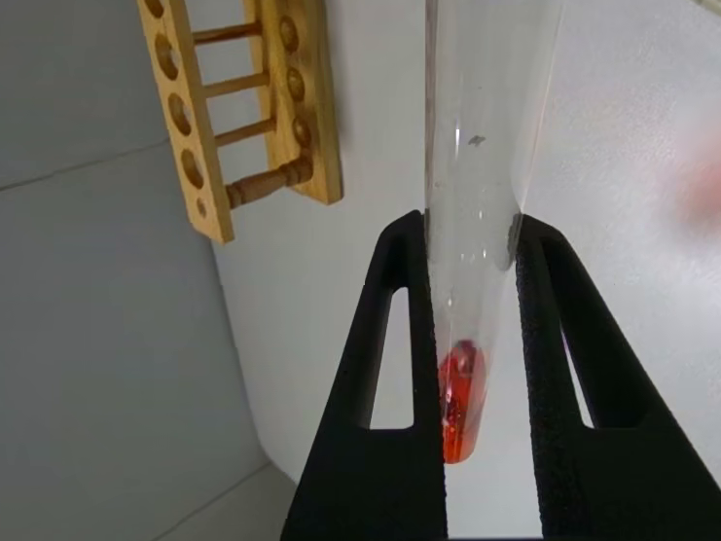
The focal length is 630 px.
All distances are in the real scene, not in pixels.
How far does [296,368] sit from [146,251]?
171 millimetres

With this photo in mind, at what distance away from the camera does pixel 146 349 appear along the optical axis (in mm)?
621

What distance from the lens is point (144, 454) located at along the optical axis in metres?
0.660

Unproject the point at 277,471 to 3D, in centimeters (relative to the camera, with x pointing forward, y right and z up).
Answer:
(79.8, -10.0, -24.9)

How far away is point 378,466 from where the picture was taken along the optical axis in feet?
0.261

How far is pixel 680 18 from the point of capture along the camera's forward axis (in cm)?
19.9

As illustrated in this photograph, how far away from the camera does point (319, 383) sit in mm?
549

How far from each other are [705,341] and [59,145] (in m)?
0.471

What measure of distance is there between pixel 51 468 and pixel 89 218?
0.237 meters

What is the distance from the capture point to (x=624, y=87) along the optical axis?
224 millimetres

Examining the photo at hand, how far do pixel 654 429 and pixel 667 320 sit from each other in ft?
0.637

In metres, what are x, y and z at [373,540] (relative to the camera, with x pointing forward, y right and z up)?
(0.070, 0.002, -0.030)

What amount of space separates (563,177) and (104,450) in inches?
21.16

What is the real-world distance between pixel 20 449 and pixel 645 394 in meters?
0.607

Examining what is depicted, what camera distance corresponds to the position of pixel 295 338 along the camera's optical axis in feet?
1.806

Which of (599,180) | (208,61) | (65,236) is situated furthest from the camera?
(65,236)

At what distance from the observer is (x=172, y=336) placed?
0.635 meters

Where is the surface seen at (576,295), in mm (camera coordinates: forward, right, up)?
(107, 38, -4)

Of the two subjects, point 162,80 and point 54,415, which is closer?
point 162,80

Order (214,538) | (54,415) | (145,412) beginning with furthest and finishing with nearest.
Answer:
1. (214,538)
2. (145,412)
3. (54,415)

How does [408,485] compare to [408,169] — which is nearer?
[408,485]

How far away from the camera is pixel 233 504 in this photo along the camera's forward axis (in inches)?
30.28

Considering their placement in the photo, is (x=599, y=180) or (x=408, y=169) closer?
(x=599, y=180)
